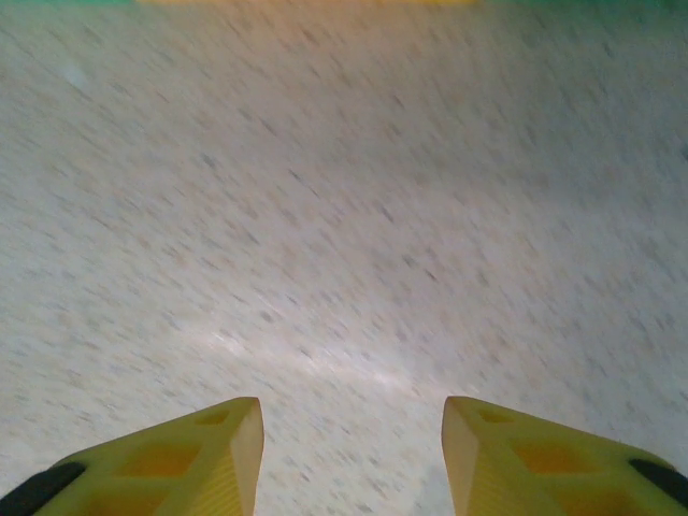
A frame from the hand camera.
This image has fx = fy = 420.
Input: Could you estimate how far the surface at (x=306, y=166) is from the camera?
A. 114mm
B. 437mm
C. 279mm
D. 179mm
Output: D.
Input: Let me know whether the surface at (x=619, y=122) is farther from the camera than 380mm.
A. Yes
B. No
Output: B.
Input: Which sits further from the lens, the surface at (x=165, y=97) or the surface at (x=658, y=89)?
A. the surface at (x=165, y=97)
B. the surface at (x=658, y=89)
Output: A.
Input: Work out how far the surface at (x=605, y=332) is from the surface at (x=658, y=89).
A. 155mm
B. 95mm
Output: B.
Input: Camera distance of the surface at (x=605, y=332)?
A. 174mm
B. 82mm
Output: A.
